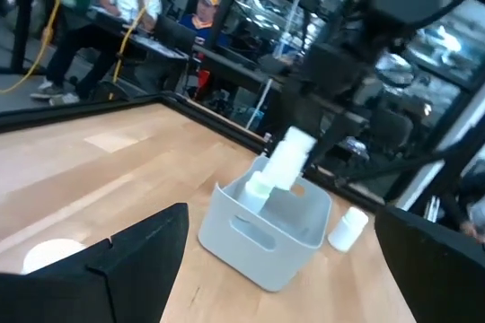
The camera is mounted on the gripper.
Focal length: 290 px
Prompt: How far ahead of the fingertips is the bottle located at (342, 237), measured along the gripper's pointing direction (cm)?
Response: 33.3

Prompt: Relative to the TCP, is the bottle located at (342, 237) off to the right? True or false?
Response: True

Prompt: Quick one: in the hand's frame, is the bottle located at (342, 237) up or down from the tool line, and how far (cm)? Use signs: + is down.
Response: 23.5

